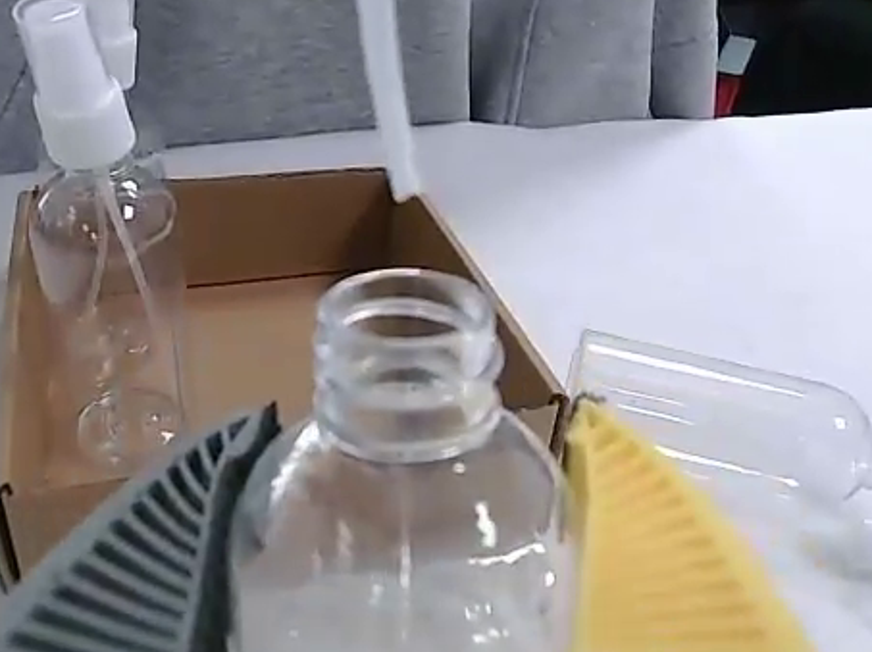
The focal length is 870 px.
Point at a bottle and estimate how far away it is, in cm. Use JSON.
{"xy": [403, 552], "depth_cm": 12.3}
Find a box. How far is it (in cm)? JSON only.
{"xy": [270, 239], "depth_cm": 36.0}
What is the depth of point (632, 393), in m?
0.309
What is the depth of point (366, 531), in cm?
12.4
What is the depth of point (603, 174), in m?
0.460
